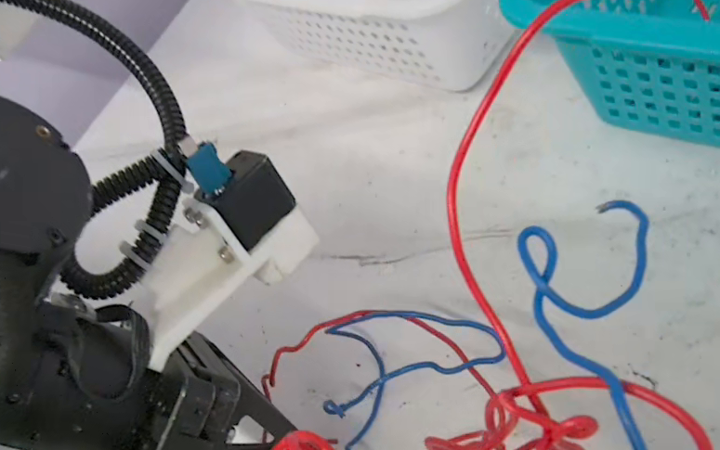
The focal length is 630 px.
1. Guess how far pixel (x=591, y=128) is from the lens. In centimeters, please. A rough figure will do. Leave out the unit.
42
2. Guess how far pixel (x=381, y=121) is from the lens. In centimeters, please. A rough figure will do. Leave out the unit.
49
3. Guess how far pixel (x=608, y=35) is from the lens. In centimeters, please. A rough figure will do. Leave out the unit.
31
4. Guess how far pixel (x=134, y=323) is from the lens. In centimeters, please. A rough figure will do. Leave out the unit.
23
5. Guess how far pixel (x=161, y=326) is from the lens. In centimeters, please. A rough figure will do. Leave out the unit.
24
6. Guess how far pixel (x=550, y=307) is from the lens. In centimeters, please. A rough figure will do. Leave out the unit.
36
